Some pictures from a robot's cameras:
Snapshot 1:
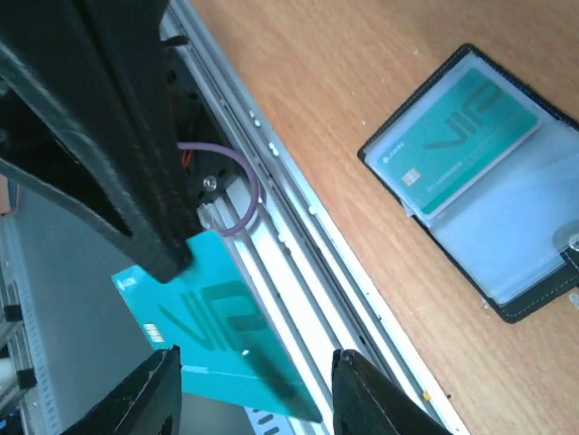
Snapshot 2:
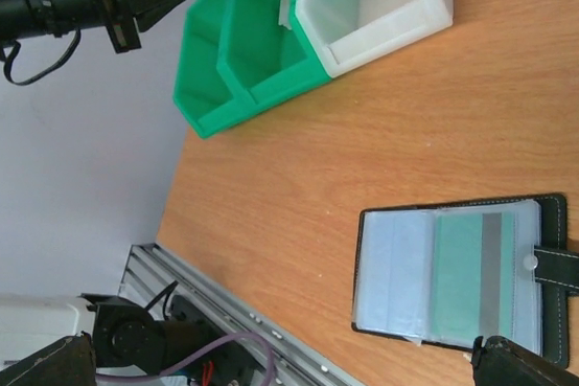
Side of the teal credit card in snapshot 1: right.
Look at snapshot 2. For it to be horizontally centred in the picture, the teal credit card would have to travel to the left.
